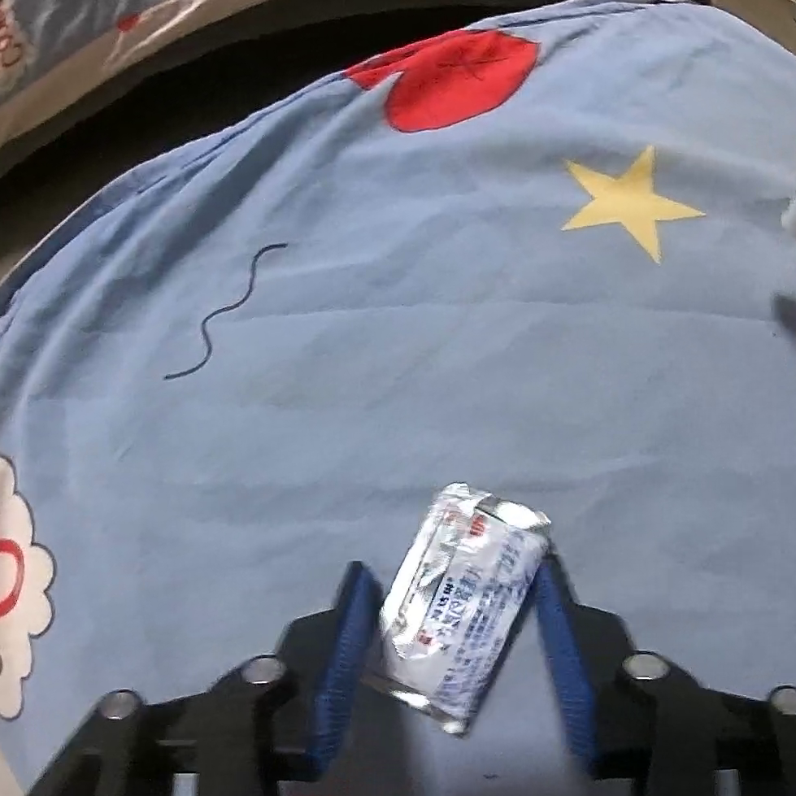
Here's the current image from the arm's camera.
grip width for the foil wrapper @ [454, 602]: 31 mm
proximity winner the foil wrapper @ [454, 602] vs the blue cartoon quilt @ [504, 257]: the foil wrapper
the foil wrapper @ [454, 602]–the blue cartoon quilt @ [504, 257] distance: 105 mm
